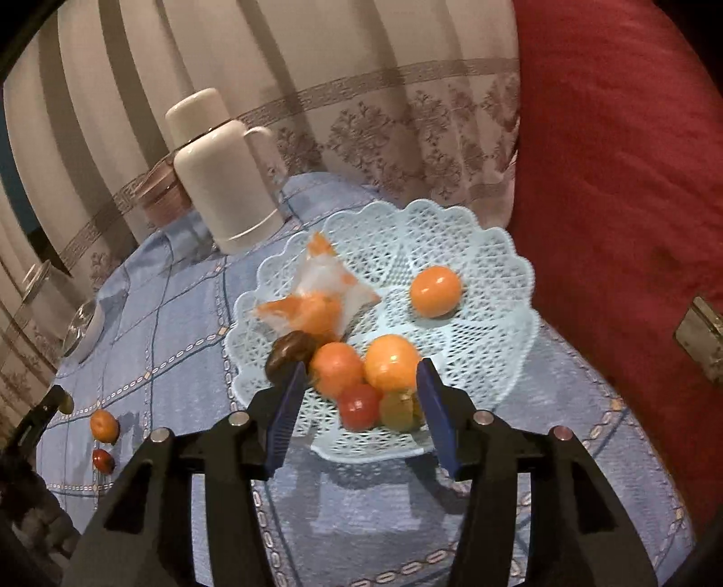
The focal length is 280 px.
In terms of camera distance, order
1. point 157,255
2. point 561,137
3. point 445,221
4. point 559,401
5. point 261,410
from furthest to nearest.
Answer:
point 561,137 → point 157,255 → point 445,221 → point 559,401 → point 261,410

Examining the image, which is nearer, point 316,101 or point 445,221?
point 445,221

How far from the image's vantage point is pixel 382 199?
0.415m

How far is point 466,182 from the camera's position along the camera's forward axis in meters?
0.716

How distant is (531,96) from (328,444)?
1.044 m

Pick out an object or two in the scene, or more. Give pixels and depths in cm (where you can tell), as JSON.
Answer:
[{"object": "red cushion", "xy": [623, 203]}, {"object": "plastic wrapper", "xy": [326, 289], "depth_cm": 20.2}, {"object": "light blue lattice fruit bowl", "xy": [492, 252], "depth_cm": 19.1}]

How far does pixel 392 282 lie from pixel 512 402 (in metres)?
0.149

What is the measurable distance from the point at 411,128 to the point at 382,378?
0.653 meters

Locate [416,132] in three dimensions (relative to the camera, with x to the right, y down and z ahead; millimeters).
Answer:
(145, -411, 599)

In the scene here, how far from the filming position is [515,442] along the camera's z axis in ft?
0.203

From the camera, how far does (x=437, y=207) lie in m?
0.227

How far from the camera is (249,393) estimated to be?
0.515ft

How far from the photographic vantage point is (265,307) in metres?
0.200

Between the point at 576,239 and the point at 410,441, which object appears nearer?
the point at 410,441

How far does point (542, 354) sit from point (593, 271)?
2.509 ft

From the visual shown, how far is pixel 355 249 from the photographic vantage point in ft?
0.866

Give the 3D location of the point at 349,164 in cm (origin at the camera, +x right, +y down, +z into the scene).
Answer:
(-2.0, -29.2, 56.8)

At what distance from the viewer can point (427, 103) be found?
53.2cm
